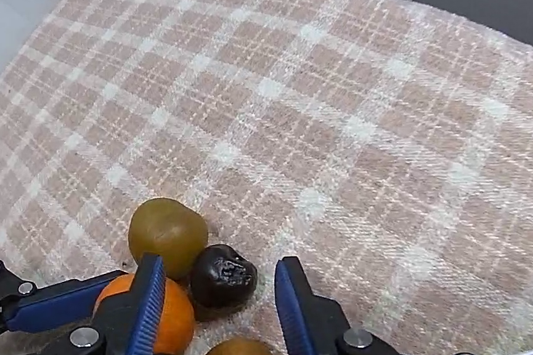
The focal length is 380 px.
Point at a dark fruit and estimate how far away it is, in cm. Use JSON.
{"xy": [220, 280], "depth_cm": 13.2}
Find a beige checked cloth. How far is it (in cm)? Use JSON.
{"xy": [453, 183], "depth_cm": 12.7}
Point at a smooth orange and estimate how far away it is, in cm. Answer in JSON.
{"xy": [176, 327], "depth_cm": 12.6}
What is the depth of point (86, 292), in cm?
14.6
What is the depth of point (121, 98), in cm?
22.0
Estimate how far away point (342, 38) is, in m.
0.17
